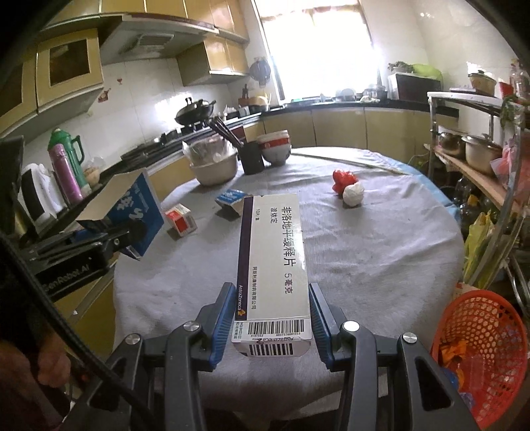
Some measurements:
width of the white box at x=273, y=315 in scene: 0.043 m
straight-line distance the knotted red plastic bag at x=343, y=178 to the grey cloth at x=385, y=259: 0.217 m
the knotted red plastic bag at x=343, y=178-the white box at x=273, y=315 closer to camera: the white box
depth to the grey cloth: 0.253 m
